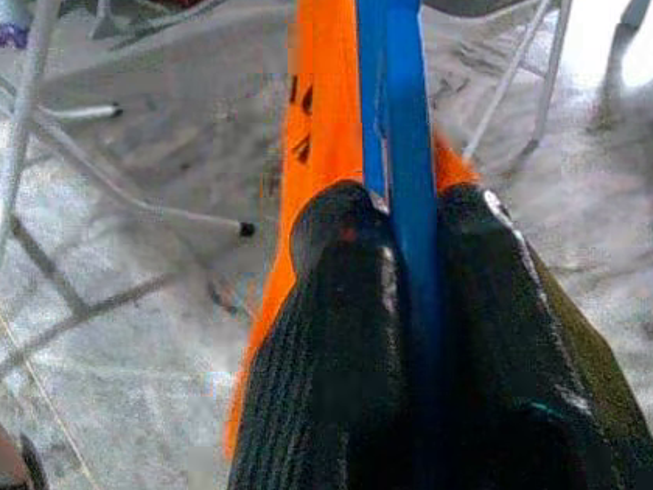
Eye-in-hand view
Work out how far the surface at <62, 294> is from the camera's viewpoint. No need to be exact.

102 centimeters.

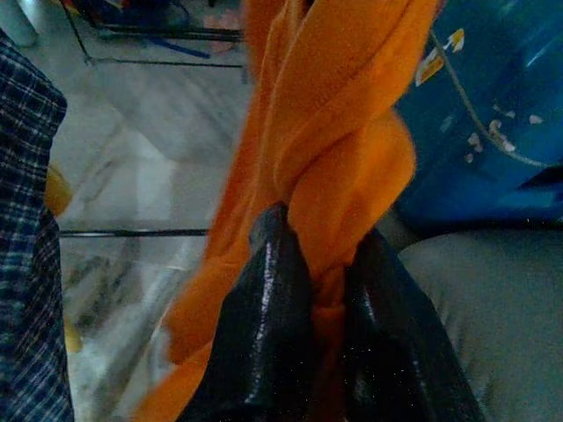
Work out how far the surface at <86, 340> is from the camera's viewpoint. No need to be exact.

71 centimeters.

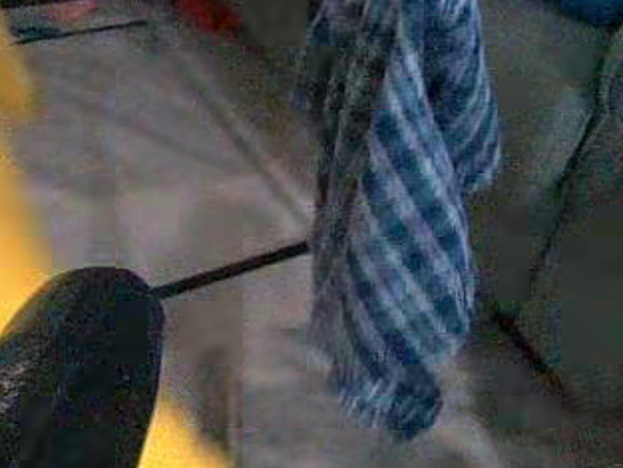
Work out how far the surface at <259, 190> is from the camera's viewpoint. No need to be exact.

110 centimeters.

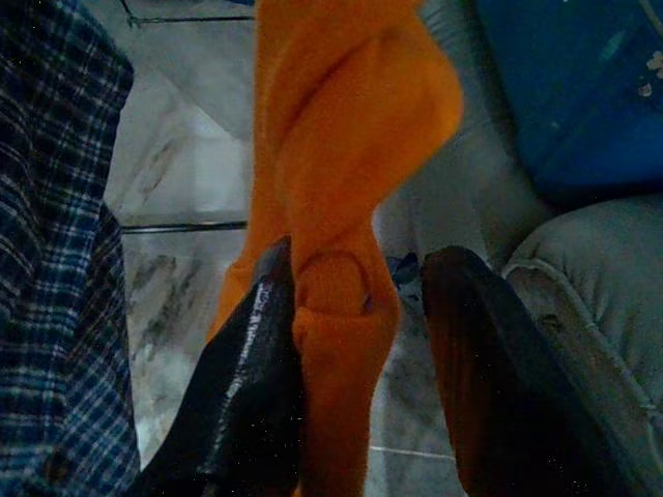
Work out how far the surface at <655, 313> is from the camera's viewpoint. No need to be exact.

25 centimeters.

